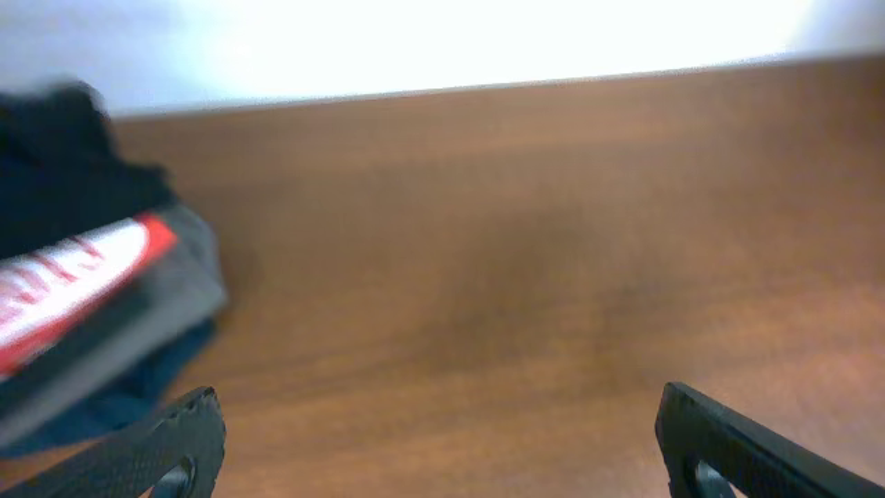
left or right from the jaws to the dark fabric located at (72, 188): left
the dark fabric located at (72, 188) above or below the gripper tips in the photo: above
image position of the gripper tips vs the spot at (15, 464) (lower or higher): higher
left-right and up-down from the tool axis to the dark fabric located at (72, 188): left 26 cm and down 3 cm
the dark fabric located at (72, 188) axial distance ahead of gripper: 23 cm
